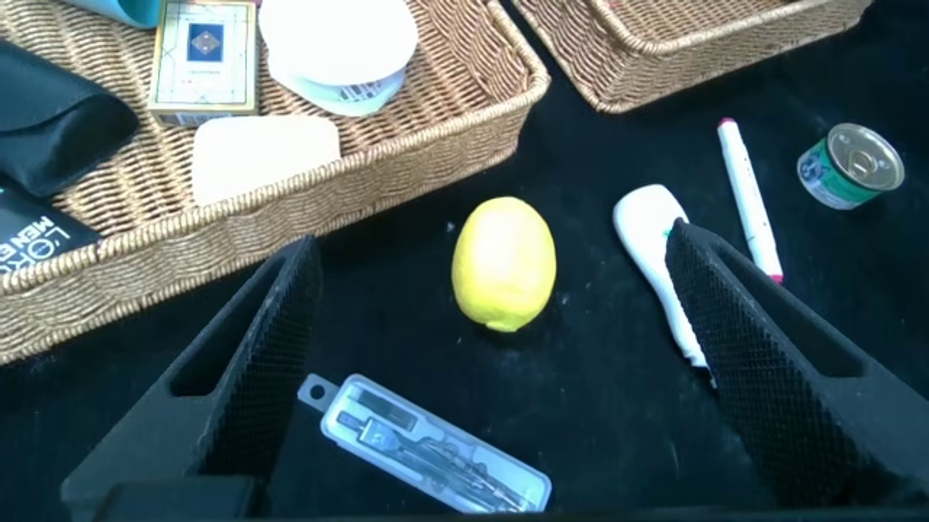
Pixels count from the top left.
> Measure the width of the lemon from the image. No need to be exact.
6 cm
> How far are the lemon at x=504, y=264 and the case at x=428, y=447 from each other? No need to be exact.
11 cm
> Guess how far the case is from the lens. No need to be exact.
25 cm
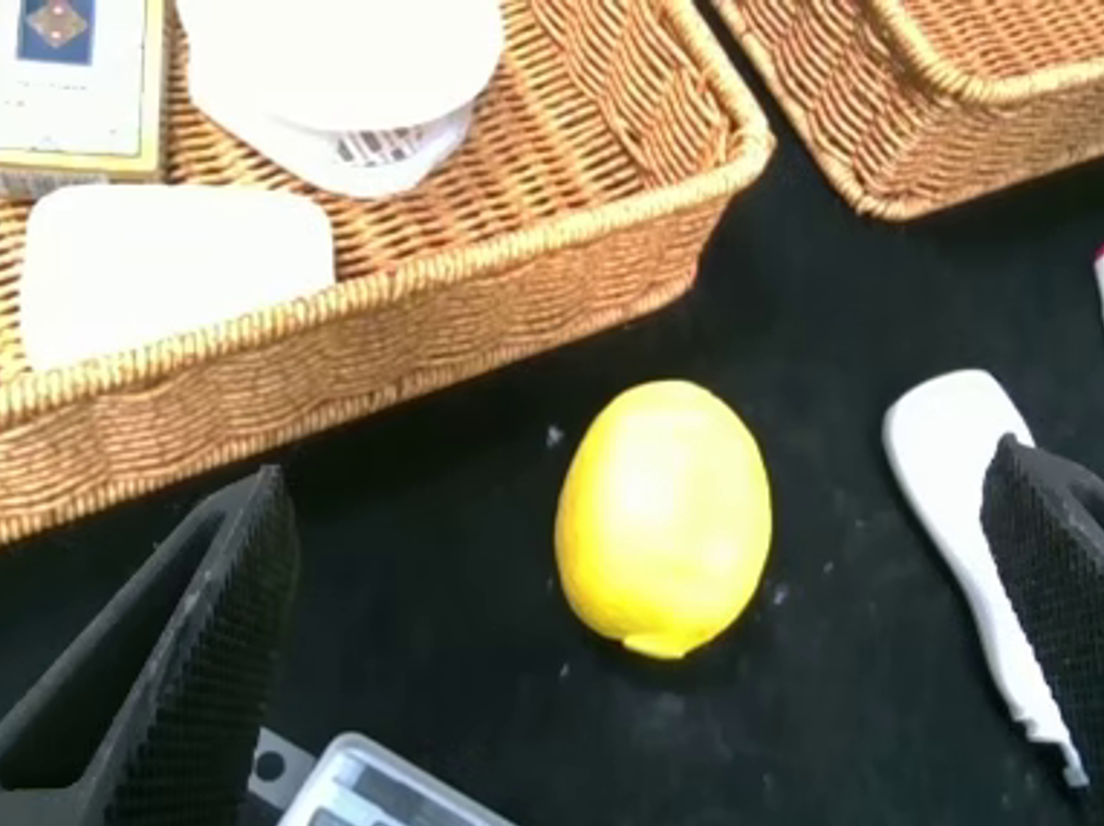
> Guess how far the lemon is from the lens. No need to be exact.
25 cm
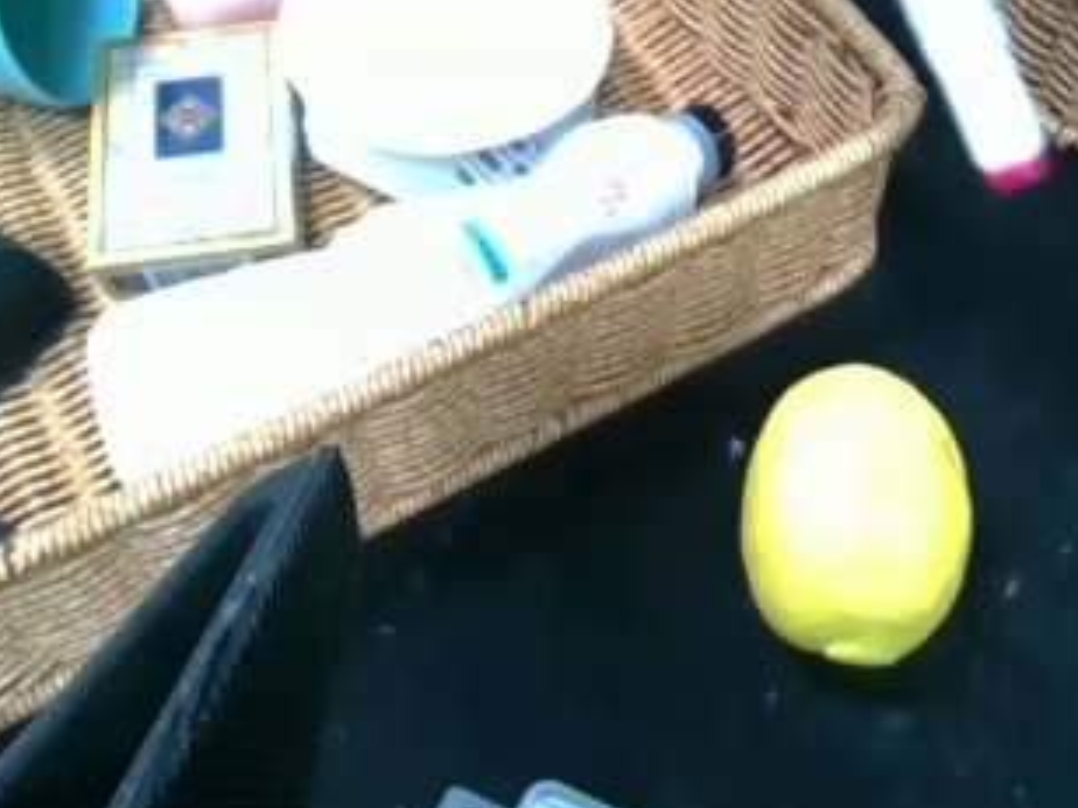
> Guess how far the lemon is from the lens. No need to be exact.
28 cm
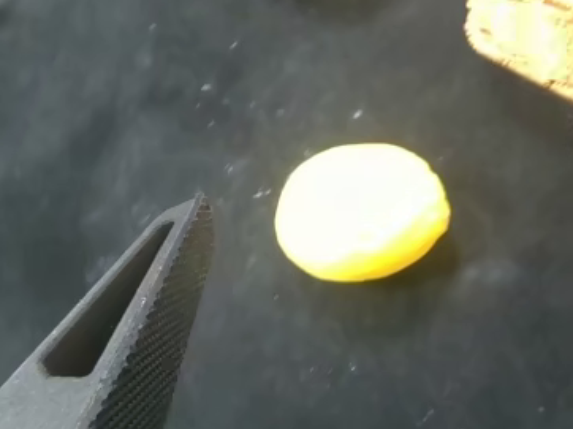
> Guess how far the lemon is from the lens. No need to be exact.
23 cm
